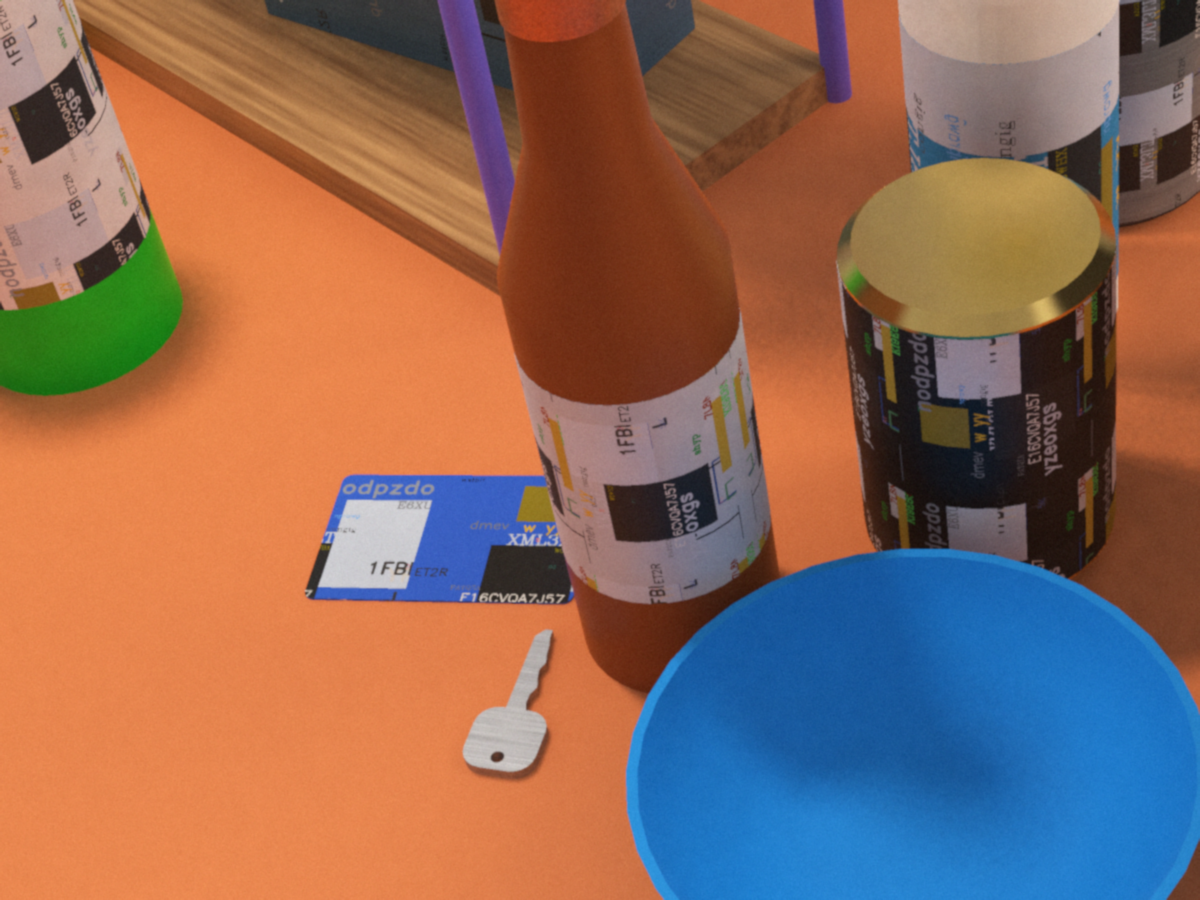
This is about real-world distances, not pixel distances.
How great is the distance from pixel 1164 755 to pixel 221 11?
532 mm

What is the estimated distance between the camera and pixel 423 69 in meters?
0.864

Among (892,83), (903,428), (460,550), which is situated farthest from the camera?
(892,83)

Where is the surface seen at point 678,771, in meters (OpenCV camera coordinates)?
(0.021, 0.085, 0.587)

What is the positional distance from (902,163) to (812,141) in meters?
0.037

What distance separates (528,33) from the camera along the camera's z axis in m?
0.503

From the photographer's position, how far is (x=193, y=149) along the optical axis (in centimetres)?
87.7

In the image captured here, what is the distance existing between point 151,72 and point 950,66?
394 millimetres

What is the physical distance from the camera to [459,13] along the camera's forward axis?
2.234 feet

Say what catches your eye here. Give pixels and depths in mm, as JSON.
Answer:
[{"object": "key", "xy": [512, 724], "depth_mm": 636}]

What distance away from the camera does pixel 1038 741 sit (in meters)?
0.597

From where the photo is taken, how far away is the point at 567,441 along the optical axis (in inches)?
22.68

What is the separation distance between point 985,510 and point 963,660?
1.65 inches

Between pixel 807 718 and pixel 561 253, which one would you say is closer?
pixel 561 253

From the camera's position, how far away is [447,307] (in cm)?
78.1

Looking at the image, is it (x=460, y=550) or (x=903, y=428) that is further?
(x=460, y=550)

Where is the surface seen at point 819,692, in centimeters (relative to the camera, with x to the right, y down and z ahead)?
(6.1, 6.7, 61.4)

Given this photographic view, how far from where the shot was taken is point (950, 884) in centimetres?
57.3
